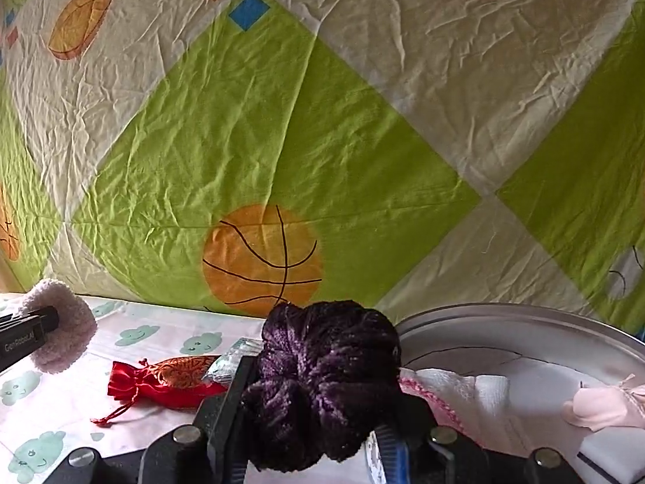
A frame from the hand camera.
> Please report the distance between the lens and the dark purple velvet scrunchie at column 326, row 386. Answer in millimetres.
Its depth is about 89 millimetres.
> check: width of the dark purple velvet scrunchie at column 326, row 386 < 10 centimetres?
yes
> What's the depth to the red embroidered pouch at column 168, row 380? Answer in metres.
The depth is 0.276 metres.
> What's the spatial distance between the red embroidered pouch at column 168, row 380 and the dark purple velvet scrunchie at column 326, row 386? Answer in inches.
Roughly 9.1 inches.
